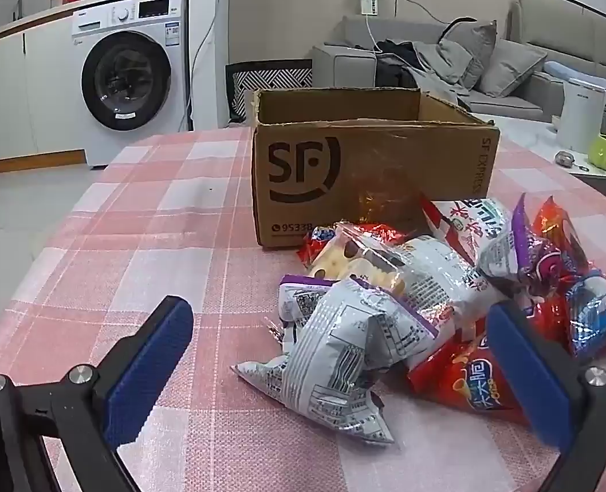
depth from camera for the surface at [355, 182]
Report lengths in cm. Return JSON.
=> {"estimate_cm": 27.3}
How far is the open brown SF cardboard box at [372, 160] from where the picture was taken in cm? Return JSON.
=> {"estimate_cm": 26.3}
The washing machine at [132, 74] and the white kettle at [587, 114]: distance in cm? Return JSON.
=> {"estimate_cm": 200.2}
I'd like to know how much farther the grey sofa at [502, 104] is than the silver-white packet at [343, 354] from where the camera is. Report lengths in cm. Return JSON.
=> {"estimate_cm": 134.2}
